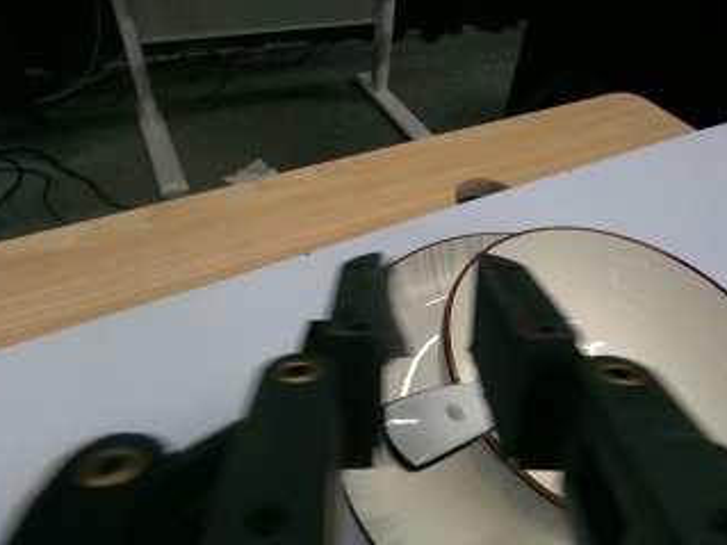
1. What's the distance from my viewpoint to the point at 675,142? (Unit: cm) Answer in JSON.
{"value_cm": 38.3}
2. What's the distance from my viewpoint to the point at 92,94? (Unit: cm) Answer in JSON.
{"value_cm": 160.8}
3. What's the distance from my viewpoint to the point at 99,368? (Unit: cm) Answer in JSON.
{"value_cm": 22.2}
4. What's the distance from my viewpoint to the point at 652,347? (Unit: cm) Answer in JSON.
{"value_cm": 18.7}
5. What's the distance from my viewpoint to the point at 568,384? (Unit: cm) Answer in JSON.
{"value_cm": 7.3}
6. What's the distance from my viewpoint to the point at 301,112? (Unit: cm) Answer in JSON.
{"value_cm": 161.7}
